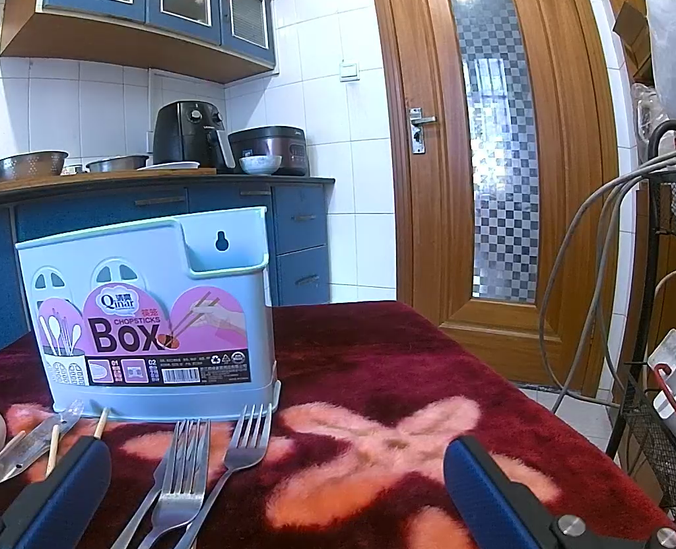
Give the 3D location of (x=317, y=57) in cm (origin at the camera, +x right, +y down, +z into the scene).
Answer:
(-5.6, -94.2, 157.3)

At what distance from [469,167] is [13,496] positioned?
152.9cm

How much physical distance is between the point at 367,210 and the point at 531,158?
0.685 metres

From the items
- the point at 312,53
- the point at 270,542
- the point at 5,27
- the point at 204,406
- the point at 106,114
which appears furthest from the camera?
the point at 312,53

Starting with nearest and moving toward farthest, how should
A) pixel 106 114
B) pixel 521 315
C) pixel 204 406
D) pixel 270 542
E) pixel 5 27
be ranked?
pixel 270 542 → pixel 204 406 → pixel 5 27 → pixel 106 114 → pixel 521 315

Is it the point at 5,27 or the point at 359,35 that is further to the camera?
the point at 359,35

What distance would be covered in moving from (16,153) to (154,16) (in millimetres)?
617

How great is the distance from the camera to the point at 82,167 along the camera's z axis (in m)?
1.111

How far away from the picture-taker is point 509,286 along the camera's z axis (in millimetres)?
1437

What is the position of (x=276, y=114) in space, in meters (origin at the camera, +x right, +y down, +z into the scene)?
(-0.250, -0.722, 1.706)

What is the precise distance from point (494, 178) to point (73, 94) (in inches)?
59.52

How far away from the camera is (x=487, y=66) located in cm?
130.8

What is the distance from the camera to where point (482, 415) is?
25.5cm

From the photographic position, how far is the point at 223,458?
20.4 cm

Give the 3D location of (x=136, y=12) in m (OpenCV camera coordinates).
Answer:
(-0.570, -0.842, 0.952)

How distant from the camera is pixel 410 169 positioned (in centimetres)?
150.6

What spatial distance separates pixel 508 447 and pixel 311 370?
18.5cm

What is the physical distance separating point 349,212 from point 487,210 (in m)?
0.557

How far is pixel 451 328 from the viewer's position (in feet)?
5.046

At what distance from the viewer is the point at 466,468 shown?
0.308ft

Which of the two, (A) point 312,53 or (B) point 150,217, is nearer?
(B) point 150,217

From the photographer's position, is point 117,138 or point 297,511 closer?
point 297,511

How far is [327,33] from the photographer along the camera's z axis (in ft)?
5.030
